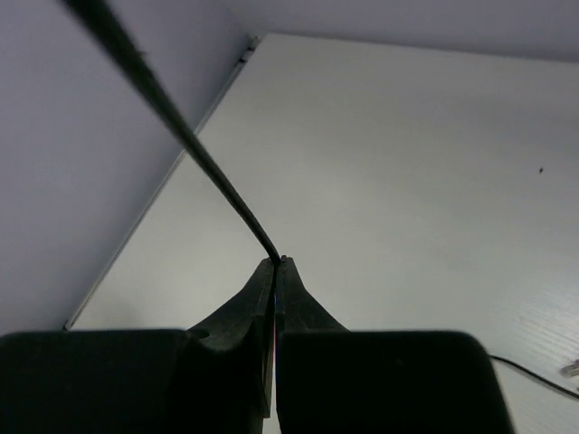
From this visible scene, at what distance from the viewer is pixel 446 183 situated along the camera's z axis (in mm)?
393

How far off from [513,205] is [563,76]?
15.8cm

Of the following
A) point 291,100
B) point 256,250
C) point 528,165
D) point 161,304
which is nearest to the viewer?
point 528,165

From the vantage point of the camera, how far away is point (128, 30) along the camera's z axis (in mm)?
563

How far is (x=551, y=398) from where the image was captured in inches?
11.13

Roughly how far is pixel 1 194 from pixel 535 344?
0.696 meters

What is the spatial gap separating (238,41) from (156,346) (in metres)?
0.764

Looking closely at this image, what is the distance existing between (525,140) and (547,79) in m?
0.079

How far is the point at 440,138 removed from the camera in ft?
1.368

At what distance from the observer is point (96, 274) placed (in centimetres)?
68.0

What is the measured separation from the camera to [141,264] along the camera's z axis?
1.923 feet

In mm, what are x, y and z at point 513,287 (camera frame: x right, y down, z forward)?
(204, 62, 325)

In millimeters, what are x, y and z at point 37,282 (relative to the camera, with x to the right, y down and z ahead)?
(-439, 109, 612)

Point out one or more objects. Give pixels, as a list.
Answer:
- thin black cable (182, 127)

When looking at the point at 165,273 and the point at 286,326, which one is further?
the point at 165,273

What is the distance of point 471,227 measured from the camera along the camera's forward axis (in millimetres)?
362

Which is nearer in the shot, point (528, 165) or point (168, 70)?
point (528, 165)

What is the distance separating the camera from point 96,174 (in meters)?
0.612
